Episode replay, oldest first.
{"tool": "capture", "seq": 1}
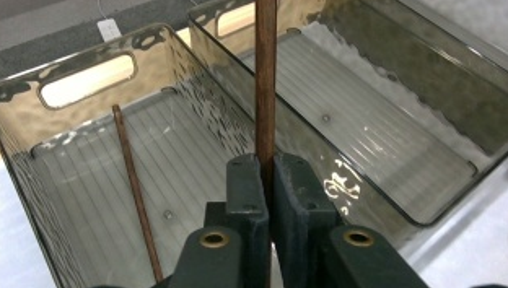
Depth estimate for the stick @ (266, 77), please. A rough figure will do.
Roughly 92 millimetres.
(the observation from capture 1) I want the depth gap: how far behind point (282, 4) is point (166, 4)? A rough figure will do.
Roughly 1209 millimetres.
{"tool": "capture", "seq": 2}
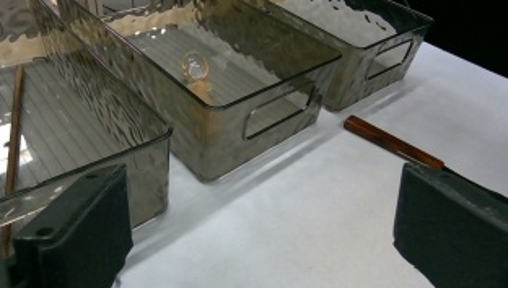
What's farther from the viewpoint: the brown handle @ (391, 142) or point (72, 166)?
The brown handle @ (391, 142).
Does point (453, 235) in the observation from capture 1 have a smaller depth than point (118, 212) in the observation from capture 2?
No.
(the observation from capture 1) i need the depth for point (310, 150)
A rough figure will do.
Roughly 263 millimetres.
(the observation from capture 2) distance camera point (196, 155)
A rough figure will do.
Roughly 273 millimetres.
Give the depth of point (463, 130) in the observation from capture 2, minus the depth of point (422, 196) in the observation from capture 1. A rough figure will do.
88 millimetres.
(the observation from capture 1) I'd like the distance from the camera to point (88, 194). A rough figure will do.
Roughly 285 millimetres.
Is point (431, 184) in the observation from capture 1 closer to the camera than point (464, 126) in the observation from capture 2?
Yes.
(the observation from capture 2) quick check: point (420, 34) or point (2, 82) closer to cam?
Point (2, 82).
